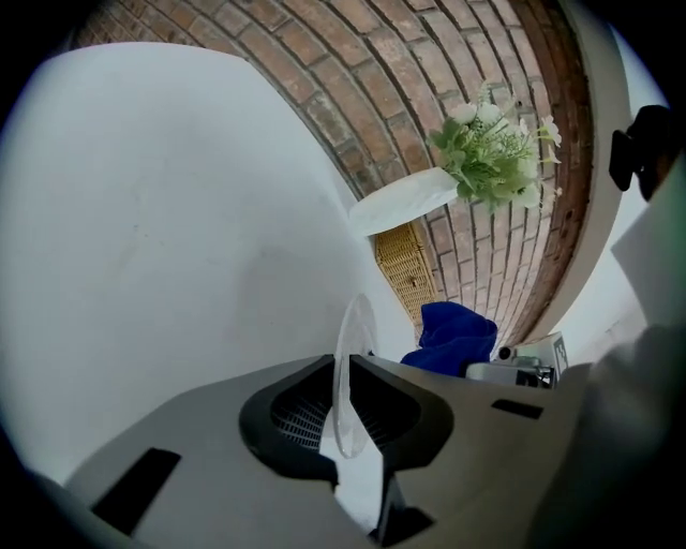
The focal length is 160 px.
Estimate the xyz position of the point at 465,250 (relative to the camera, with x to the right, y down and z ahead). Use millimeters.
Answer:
(360, -80, 410)

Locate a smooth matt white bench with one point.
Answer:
(162, 216)

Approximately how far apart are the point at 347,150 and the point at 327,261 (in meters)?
0.255

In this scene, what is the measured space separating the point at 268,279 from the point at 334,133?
1.050ft

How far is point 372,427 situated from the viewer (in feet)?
0.244

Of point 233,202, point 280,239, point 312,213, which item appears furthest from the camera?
point 312,213

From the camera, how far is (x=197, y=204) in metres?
0.084

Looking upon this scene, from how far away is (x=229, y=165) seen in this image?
4.31 inches

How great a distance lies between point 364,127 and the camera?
0.244 metres

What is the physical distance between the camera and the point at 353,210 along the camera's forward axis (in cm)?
27.2

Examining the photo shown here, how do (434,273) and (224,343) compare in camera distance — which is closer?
(224,343)

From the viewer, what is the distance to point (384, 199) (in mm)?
240

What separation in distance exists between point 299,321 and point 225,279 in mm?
69

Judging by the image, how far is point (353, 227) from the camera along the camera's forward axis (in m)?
0.285

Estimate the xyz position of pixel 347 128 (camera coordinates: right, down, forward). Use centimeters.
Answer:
(0.9, -28.9, 24.9)

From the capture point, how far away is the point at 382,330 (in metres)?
0.282

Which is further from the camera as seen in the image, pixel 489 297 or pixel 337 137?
pixel 489 297

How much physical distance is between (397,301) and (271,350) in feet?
1.147
